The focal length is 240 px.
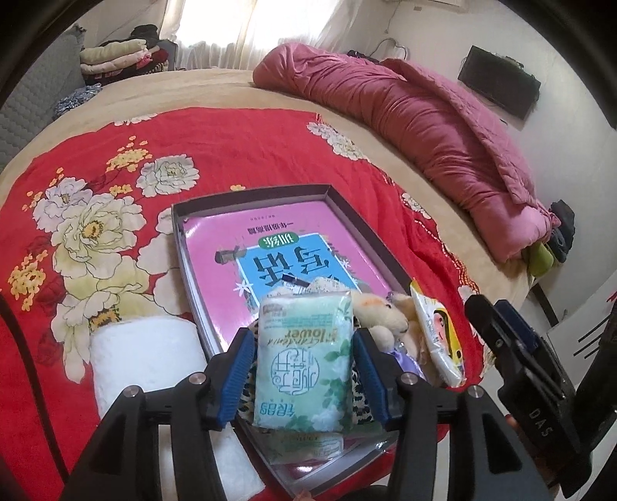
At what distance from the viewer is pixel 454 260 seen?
360 millimetres

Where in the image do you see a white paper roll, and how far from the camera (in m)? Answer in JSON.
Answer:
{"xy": [147, 354], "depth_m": 0.108}

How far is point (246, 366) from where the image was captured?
0.332 ft

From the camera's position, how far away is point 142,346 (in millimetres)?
110

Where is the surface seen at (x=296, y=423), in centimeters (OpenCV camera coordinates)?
(-0.4, 7.6, 9.9)

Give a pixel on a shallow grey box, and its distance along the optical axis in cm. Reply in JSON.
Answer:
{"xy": [250, 194], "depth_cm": 28.4}

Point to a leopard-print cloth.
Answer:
(363, 404)

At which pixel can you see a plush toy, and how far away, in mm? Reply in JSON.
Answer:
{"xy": [385, 311], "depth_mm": 165}

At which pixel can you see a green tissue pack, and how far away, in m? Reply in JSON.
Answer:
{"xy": [304, 358], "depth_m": 0.113}

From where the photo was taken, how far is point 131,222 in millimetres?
239

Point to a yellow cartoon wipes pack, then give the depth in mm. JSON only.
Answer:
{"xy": [439, 339], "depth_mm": 173}

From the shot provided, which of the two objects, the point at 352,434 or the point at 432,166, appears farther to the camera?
the point at 432,166

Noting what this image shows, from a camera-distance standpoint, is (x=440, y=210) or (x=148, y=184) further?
(x=440, y=210)

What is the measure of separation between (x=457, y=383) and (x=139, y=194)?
44.0cm

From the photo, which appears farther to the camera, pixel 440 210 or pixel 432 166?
pixel 432 166

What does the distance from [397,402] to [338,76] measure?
3.397 ft

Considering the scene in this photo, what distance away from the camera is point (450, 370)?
153 millimetres

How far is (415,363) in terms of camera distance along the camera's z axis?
14.5 centimetres

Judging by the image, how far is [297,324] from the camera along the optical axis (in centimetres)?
12.2

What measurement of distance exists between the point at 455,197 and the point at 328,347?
0.603m

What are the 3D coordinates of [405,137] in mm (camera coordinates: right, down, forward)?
(313, -412, 613)

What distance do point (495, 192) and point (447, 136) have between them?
0.687ft

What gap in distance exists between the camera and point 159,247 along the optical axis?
0.749 ft
